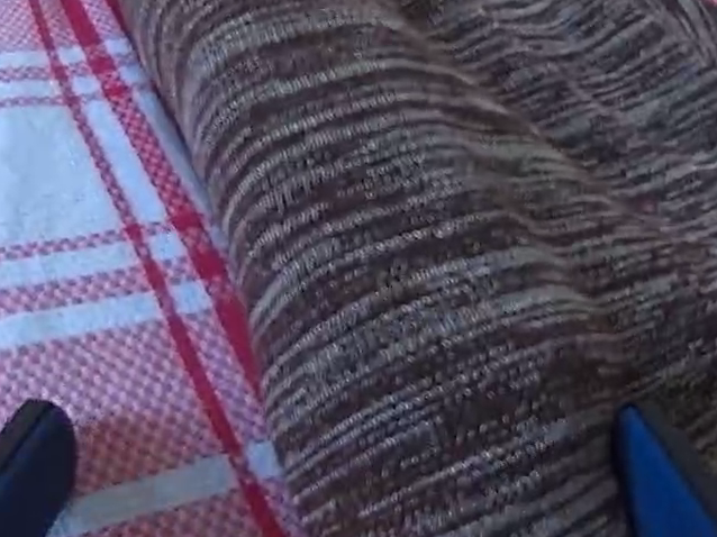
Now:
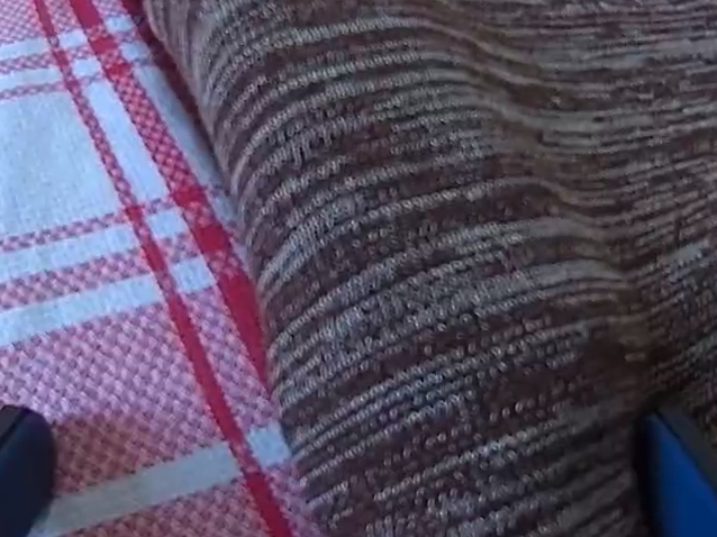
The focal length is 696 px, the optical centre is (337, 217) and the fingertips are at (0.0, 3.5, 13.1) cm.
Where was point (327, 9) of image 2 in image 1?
[307, 59]
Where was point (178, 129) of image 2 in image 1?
[175, 157]
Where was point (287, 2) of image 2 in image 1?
[269, 54]
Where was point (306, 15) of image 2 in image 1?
[287, 66]
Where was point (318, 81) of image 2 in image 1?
[298, 131]
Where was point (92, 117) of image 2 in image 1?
[91, 135]
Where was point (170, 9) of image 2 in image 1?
[160, 55]
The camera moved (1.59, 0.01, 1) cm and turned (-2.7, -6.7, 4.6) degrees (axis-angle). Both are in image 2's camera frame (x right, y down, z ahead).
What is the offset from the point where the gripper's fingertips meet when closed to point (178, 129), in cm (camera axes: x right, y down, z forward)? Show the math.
Match in image 1: (175, 157)
Lens distortion: small
Without the rotation = (175, 157) rotated by (2.7, 6.7, -4.6) degrees = (253, 135)
Parallax in x = 253 − 178 = 75 px
Pixels from centre = 253 − 337 = -84 px
Depth = (focal length × move right − pixels from centre × move ahead) ÷ parallax = (696 × 1.59 − (-84) × 1) ÷ 75 = (1106.64 − (-84)) ÷ 75 = 1190.64 ÷ 75 = 15.9 cm
Right of the camera = (x − centre x) × depth ÷ focal length = (178 − 337) × 15.9 ÷ 696 = -3.6 cm
Down from the camera = (y − centre y) × depth ÷ focal length = (129 − 217) × 15.9 ÷ 696 = -2.0 cm
From the fingertips = (right, down, depth) − fingertips = (-3.6, -2.0, 15.9) − (0.0, 3.5, 13.1) = (-3.6, -5.5, 2.8) cm
Between the fingers? no
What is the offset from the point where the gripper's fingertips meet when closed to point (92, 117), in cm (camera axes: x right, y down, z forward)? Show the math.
Match in image 1: (91, 135)
Lens distortion: small
Without the rotation = (91, 135) rotated by (2.7, 6.7, -4.6) degrees = (171, 121)
Parallax in x = 171 − 92 = 79 px
Pixels from centre = 171 − 337 = -166 px
Depth = (focal length × move right − pixels from centre × move ahead) ÷ parallax = (696 × 1.59 − (-166) × 1) ÷ 79 = (1106.64 − (-166)) ÷ 79 = 1272.64 ÷ 79 = 16.1 cm
Right of the camera ≈ -6.0 cm
Down from the camera ≈ -2.4 cm
From the fingertips = (right, down, depth) − fingertips = (-6.0, -2.4, 16.1) − (0.0, 3.5, 13.1) = (-6.0, -5.9, 3.0) cm
Between the fingers? no
